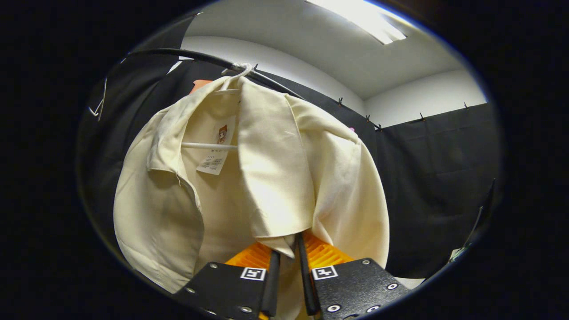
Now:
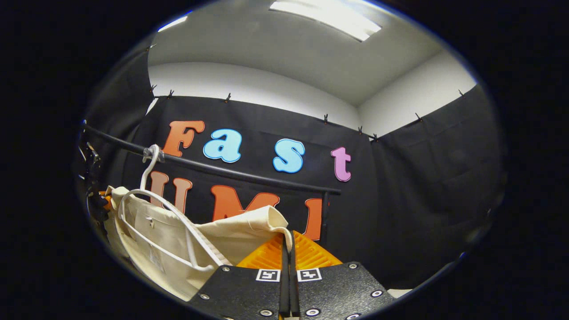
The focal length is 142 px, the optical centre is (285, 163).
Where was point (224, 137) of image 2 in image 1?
hidden
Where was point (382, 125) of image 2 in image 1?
[387, 118]
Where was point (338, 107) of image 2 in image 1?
[349, 97]
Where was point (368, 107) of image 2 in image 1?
[376, 102]
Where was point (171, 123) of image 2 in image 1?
[195, 81]
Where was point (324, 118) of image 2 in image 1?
[339, 101]
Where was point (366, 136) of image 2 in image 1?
[372, 125]
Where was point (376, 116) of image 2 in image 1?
[382, 110]
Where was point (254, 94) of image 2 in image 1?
[273, 71]
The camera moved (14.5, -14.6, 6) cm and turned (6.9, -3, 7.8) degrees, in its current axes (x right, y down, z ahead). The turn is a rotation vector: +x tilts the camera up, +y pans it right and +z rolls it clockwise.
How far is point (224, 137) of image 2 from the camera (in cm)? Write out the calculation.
In image 1: hidden, so can't triangulate
Depth by eye ≈ 81.8 cm
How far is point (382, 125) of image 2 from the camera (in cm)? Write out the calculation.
In image 1: (387, 118)
Lens distortion: too large to triangulate
Depth by eye ≈ 173.5 cm
